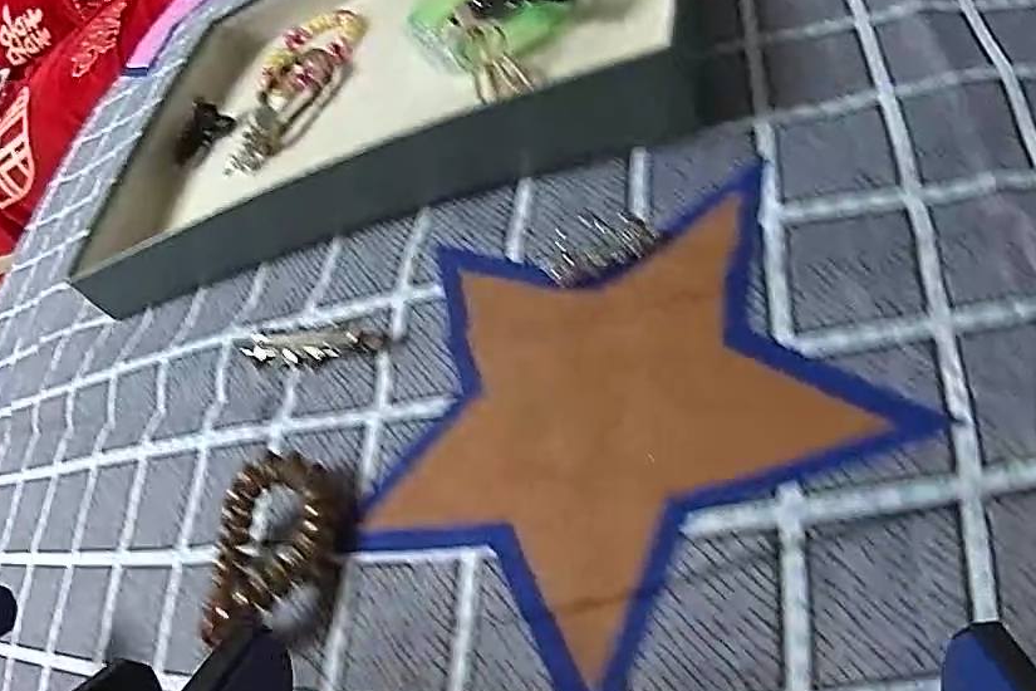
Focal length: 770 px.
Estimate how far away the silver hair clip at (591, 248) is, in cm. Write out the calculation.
Physical size: about 3.2 cm
Opposite edges: (549, 265), (650, 225)
Size in pixels = sqrt((650 - 549)^2 + (265 - 225)^2) = 109 px
Depth = focal length * physical size / size in pixels = 770 * 3.2 / 109 = 22.6 cm
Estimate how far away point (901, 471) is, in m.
0.158
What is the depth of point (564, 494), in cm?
18.5
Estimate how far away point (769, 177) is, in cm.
20.9
